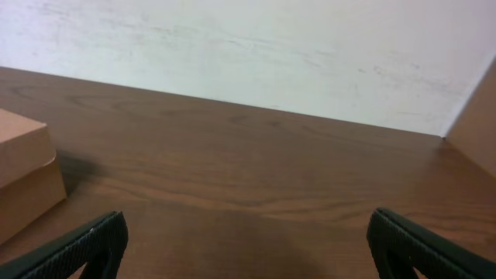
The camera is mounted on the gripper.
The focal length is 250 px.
What direction, left or right, puts the gripper in line with the box at [32, 184]?
[A] left [B] right
=> A
Tell me the along-axis distance from the gripper's tips to the box at [32, 184].
[A] 13.2 cm [B] 2.6 cm [C] 7.7 cm [D] 4.4 cm
=> A
